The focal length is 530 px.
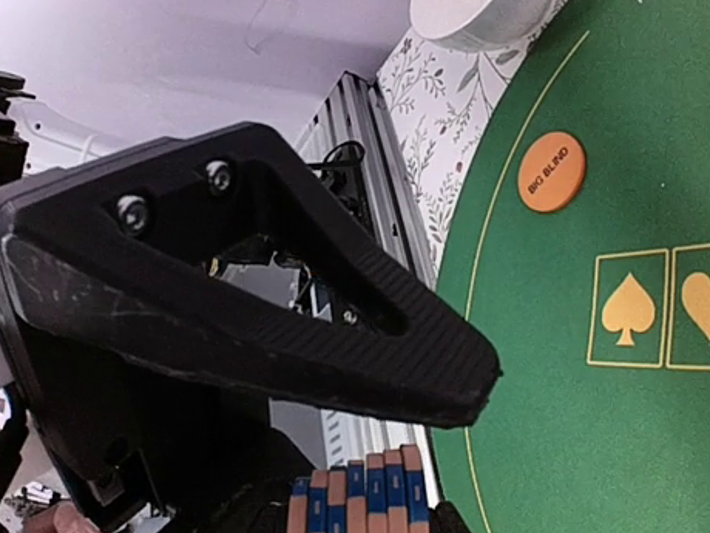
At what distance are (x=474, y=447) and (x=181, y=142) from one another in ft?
0.852

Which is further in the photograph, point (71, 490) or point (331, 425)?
point (331, 425)

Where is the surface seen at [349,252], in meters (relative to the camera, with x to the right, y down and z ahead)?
(-0.001, -0.002, 0.093)

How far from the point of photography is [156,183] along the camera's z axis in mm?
90

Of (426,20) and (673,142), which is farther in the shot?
(426,20)

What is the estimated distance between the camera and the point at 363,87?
556mm

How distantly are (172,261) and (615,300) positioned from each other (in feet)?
0.739

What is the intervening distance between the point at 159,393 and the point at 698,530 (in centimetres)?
21.4

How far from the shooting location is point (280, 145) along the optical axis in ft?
0.357

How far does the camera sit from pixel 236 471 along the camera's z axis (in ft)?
0.487

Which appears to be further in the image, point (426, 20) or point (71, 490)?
point (426, 20)

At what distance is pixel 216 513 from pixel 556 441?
0.603ft

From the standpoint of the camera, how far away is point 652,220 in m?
0.228

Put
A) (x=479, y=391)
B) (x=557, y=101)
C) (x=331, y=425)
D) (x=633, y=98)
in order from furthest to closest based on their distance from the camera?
1. (x=331, y=425)
2. (x=557, y=101)
3. (x=633, y=98)
4. (x=479, y=391)

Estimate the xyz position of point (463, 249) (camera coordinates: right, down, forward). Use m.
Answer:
(0.073, -0.011, 0.347)

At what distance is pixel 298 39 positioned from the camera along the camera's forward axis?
1.806ft

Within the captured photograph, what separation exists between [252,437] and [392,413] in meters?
0.102

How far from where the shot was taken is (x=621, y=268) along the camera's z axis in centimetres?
23.9

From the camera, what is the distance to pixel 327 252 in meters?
0.095

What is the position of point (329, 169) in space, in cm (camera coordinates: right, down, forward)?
(-2.5, -9.7, 51.8)

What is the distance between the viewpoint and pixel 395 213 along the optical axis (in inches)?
17.06

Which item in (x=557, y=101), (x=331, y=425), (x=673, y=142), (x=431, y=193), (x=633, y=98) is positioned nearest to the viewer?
(x=673, y=142)
